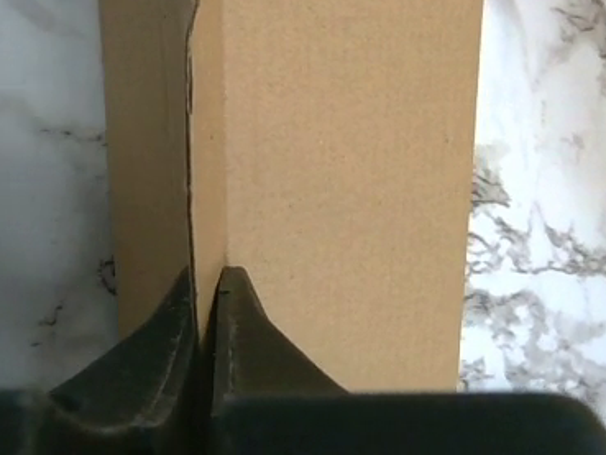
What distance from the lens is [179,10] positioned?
5.13 inches

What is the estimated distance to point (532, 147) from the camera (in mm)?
323

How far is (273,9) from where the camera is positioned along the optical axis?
142 millimetres

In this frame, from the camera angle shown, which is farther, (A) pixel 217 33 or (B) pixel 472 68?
(B) pixel 472 68

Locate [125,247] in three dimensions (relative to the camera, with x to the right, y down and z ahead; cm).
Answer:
(-4.9, 0.5, 17.5)

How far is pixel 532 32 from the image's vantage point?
30.5 centimetres

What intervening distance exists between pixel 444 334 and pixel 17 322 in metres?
0.125

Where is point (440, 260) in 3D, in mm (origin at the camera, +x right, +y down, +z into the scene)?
(40, 9, 195)

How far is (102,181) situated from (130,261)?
25 mm

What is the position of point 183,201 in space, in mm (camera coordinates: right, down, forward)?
(-27, -6, 141)

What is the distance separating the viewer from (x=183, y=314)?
112mm

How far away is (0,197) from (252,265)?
68 mm

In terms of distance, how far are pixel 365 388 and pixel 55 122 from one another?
4.46 inches

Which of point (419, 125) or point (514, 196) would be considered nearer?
point (419, 125)

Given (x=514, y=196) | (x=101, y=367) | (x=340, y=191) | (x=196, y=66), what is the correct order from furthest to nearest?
(x=514, y=196), (x=340, y=191), (x=196, y=66), (x=101, y=367)

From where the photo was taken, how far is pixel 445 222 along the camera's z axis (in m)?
0.193

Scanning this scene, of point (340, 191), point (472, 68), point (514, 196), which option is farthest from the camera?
point (514, 196)

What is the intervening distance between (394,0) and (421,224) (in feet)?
0.203

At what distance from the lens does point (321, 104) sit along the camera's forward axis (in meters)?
0.156

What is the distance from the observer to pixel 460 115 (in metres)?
0.187

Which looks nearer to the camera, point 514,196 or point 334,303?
point 334,303

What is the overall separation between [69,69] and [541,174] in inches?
9.71

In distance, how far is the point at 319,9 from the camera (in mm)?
150
